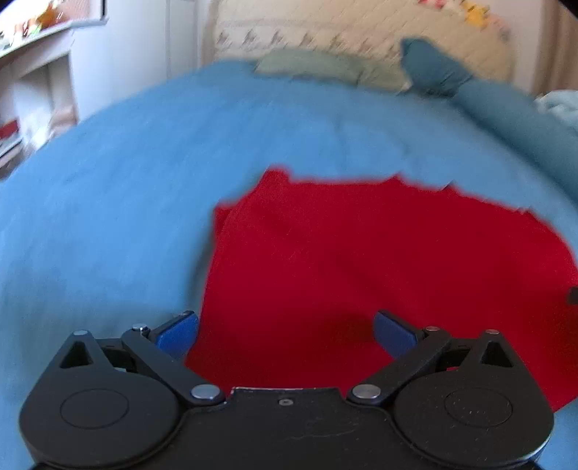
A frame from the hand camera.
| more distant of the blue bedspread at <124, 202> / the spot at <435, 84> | the spot at <435, 84> |
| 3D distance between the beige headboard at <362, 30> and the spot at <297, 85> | 73.9 centimetres |
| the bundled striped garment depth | no bundled striped garment in view |
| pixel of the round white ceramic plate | not visible |
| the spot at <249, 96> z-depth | 61.6 centimetres |
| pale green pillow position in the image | <310, 65> |
